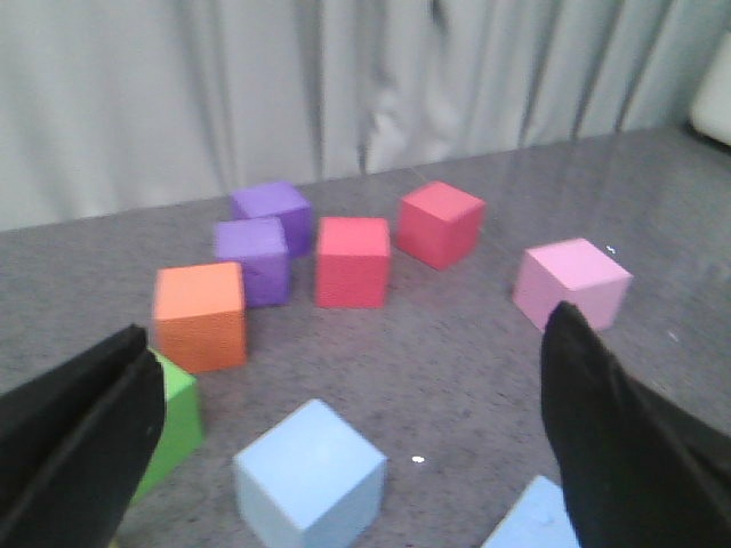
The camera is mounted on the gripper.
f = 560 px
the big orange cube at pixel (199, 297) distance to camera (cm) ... 41.6
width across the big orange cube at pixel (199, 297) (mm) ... 61
